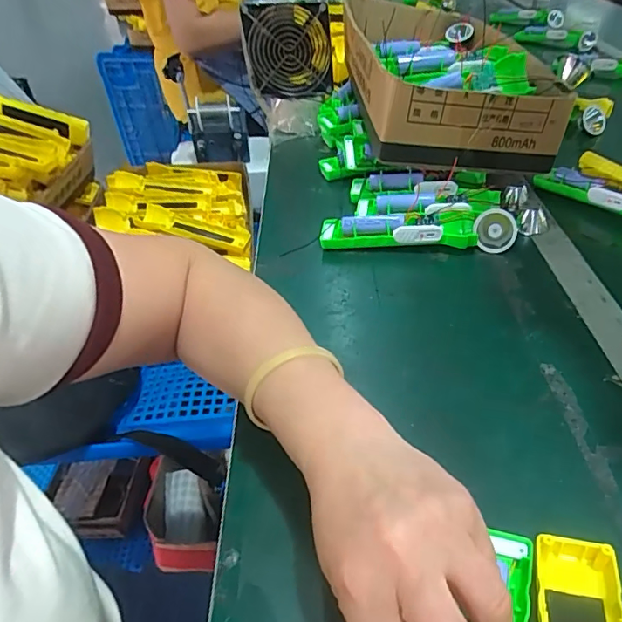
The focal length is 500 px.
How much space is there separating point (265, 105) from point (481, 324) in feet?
1.856

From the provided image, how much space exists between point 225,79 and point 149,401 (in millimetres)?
1194

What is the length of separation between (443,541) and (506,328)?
277 millimetres

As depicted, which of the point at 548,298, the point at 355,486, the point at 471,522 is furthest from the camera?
the point at 548,298

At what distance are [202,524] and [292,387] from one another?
785 mm

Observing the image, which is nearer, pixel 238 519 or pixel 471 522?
pixel 471 522

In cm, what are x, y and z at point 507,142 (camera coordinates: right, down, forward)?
(22.2, -18.9, 54.2)

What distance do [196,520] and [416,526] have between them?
85.7cm

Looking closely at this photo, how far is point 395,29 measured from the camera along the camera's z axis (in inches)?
36.07

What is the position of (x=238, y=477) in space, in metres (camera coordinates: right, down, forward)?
(-0.046, 0.111, 0.338)

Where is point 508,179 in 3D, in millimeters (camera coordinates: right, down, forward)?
(238, -158, 578)

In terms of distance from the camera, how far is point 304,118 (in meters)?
0.806

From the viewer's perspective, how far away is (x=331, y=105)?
29.97 inches

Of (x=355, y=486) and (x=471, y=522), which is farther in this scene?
(x=355, y=486)

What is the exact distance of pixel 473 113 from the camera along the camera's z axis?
0.518 metres

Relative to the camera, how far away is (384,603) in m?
0.183

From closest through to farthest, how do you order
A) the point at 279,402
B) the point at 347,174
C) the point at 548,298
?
the point at 279,402
the point at 548,298
the point at 347,174

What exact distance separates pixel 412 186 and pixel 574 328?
0.271m

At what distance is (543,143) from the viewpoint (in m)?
0.538

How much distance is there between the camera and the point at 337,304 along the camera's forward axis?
1.567 ft

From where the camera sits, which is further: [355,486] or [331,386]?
[331,386]

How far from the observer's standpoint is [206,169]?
1.008 meters

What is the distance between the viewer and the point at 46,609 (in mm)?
207
